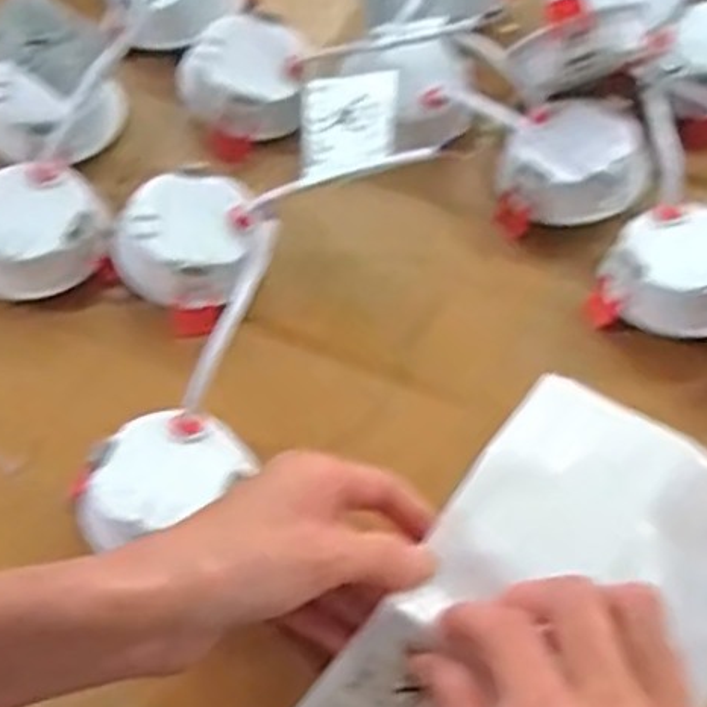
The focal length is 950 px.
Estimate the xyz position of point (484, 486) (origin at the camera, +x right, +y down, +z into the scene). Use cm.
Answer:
(5.3, 5.3, 38.0)

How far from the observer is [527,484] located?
37.8 cm

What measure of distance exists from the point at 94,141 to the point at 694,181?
0.31 meters

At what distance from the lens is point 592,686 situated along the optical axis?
29.1cm

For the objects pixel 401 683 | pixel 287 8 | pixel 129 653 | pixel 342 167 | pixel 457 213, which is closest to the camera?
pixel 129 653

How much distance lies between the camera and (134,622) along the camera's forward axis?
11.65 inches

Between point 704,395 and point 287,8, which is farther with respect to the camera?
point 287,8

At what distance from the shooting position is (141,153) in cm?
51.7

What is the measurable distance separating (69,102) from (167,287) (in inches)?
4.29

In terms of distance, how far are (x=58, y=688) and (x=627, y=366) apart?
0.28 meters

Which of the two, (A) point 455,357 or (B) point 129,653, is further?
(A) point 455,357

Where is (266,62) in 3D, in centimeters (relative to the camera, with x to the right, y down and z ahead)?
(-4.6, -15.3, 50.3)

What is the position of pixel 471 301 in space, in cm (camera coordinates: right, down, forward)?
(5.7, -2.5, 46.0)

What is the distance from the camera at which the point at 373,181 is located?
488 mm

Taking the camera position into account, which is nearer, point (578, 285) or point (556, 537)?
point (556, 537)

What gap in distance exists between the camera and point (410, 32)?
48.1 centimetres

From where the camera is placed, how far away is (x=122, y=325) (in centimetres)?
45.7

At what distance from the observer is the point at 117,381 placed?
1.455 feet

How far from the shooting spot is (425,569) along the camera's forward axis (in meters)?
0.36

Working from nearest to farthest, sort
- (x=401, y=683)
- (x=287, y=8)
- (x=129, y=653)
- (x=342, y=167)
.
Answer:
(x=129, y=653) < (x=401, y=683) < (x=342, y=167) < (x=287, y=8)

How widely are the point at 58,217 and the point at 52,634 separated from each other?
228mm

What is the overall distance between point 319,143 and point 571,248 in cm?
13.4

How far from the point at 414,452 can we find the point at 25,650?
19.3 cm
